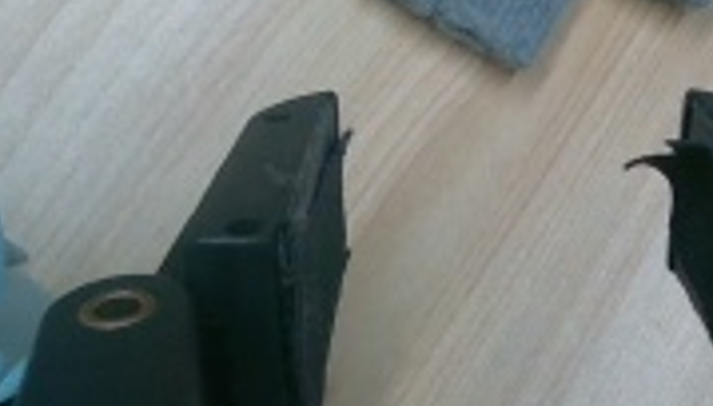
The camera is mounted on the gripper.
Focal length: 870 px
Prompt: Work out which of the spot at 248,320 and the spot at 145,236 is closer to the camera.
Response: It looks like the spot at 248,320 is nearer.

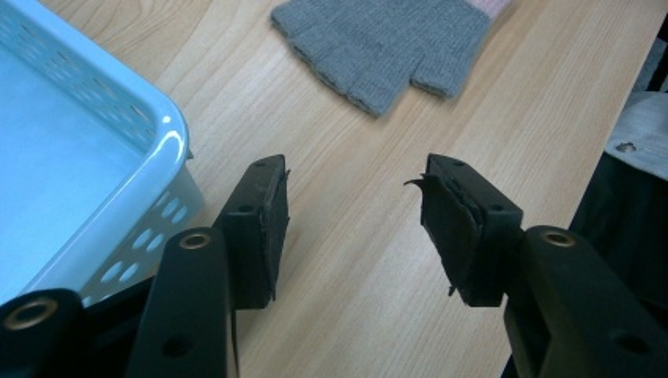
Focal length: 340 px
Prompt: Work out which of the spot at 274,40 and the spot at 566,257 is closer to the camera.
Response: It looks like the spot at 566,257 is nearer.

